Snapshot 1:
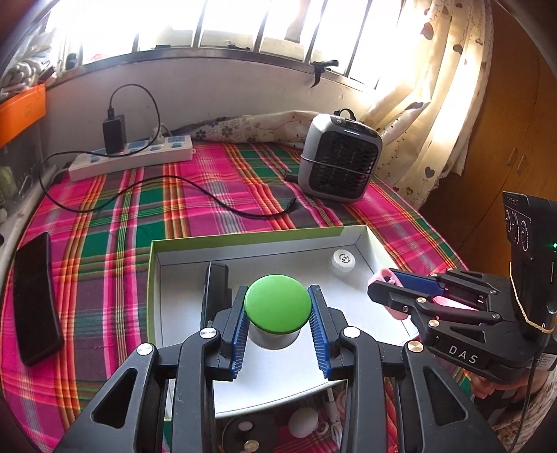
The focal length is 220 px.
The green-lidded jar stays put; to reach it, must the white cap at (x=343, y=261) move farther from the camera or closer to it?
closer

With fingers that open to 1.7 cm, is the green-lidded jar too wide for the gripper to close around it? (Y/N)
Y

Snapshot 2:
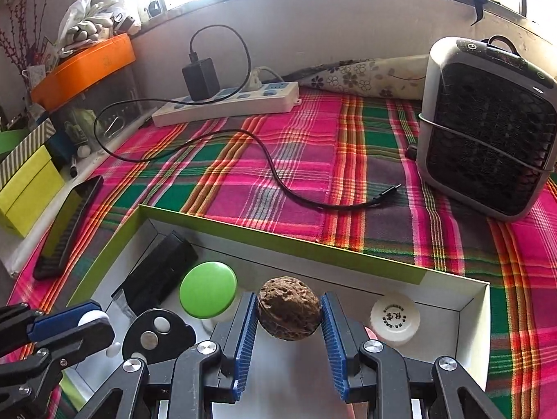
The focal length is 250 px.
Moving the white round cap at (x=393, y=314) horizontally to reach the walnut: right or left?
left

